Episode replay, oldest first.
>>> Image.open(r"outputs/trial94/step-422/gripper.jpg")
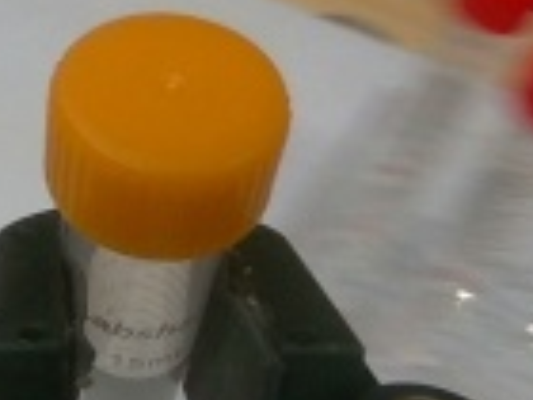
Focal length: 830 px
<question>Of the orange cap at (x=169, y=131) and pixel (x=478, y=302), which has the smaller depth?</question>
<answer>the orange cap at (x=169, y=131)</answer>
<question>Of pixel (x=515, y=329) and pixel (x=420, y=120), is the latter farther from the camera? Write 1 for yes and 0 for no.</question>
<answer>0</answer>
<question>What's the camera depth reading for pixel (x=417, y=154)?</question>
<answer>9.4 inches</answer>
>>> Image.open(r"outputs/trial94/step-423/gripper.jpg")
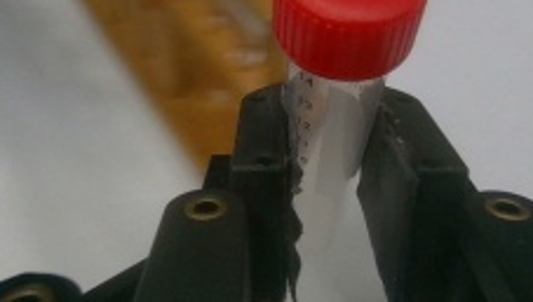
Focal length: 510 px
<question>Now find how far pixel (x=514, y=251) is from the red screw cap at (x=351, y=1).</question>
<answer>1.5 inches</answer>
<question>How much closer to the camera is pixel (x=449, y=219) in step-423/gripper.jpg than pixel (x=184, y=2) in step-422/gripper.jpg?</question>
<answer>12.0 inches</answer>
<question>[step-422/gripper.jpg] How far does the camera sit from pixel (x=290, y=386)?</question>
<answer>3.0 inches</answer>
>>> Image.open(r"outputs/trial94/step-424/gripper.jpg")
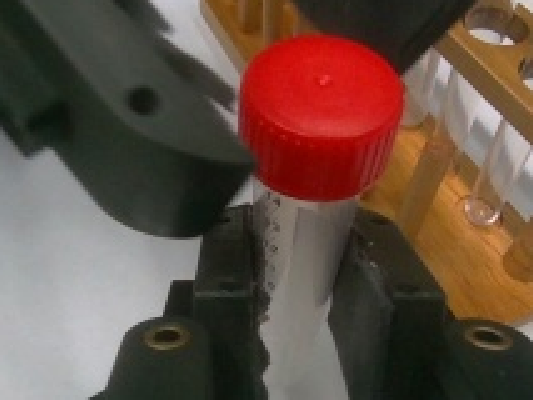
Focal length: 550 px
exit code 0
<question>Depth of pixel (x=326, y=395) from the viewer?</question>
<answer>7.6 inches</answer>
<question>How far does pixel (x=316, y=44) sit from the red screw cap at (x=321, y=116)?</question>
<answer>0.4 inches</answer>
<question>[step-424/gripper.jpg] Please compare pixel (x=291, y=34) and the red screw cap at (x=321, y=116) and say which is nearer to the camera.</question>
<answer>the red screw cap at (x=321, y=116)</answer>
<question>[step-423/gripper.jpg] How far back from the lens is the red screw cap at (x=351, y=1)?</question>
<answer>2.1 inches</answer>
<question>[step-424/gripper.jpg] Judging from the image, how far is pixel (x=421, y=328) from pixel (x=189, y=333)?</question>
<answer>1.2 inches</answer>
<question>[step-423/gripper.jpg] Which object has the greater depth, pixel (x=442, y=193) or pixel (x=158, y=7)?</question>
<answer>pixel (x=158, y=7)</answer>
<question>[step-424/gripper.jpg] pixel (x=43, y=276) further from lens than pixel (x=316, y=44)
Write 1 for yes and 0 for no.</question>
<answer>1</answer>
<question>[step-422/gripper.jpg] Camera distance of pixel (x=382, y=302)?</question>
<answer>9.0 inches</answer>
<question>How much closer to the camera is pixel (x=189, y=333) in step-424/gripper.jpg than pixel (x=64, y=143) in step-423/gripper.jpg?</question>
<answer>6.7 inches</answer>
